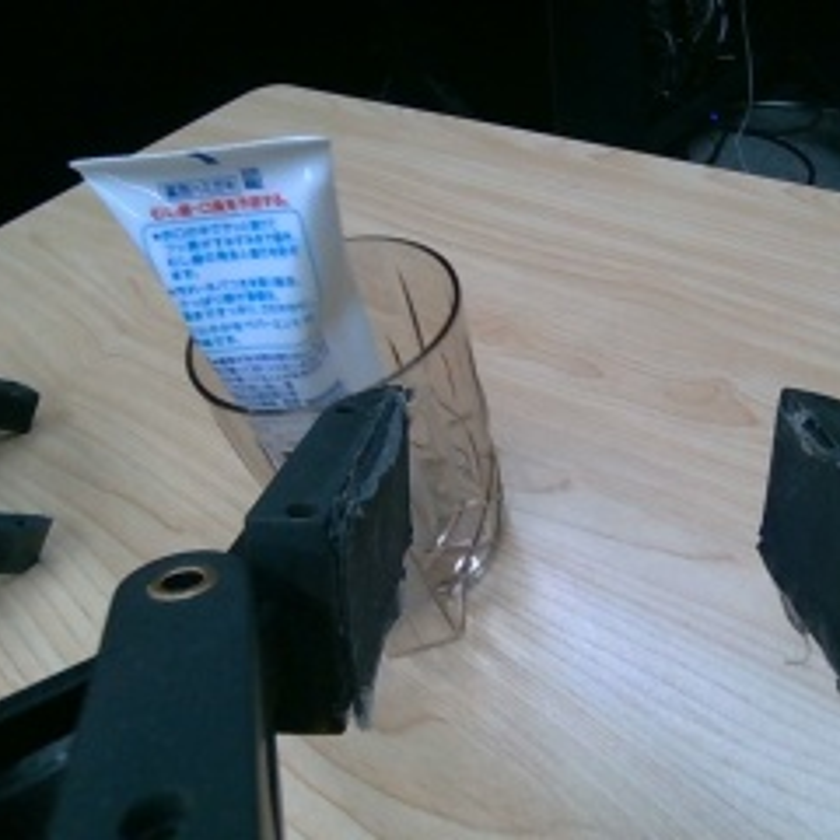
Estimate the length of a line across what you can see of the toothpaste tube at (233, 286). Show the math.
Real size ≈ 6.4 cm
Edges: (201, 153), (264, 412)
Size in the image = sqrt((264 - 201)^2 + (412 - 153)^2) = 267 px
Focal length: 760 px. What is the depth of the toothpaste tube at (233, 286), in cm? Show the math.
Distance = focal length * real size / size in the image = 760 * 6.4 / 267 = 18.2 cm
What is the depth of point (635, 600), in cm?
24.8
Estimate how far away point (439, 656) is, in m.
0.243
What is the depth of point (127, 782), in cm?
4.8
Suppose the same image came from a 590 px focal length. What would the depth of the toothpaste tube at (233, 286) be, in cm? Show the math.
Distance = focal length * real size / size in the image = 590 * 6.4 / 267 = 14.1 cm
